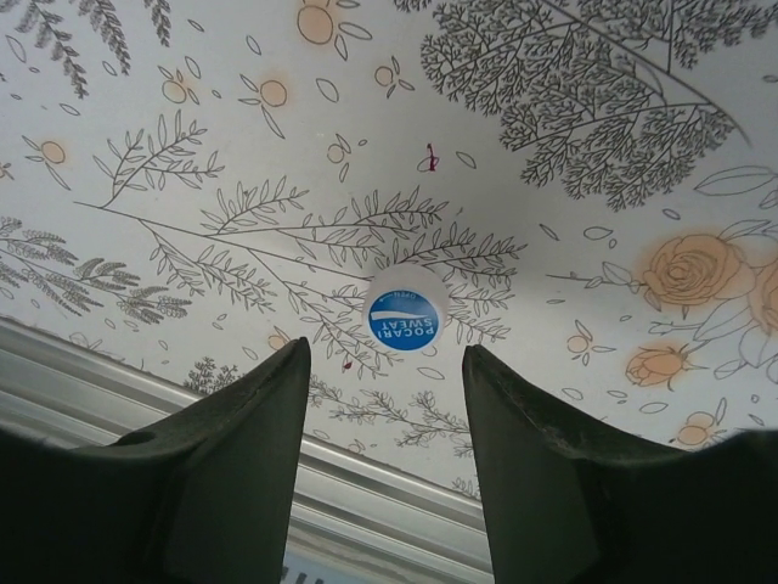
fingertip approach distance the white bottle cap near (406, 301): 1.9 centimetres.
